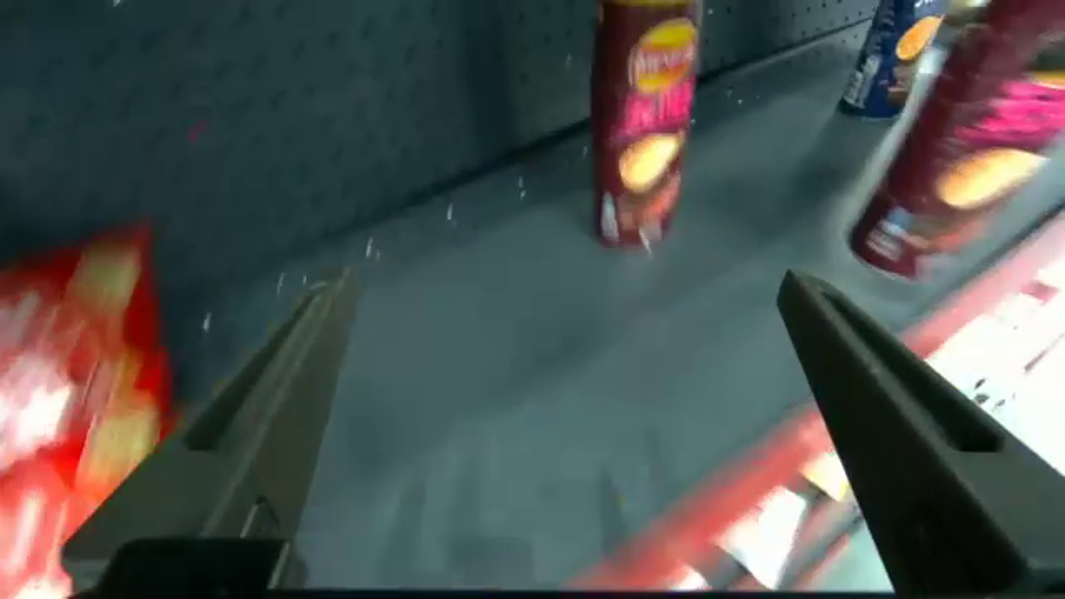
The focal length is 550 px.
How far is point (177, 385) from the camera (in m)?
0.371
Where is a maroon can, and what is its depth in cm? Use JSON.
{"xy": [644, 67], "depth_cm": 32.9}
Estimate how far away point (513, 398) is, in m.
0.352
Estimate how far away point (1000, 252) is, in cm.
43.0
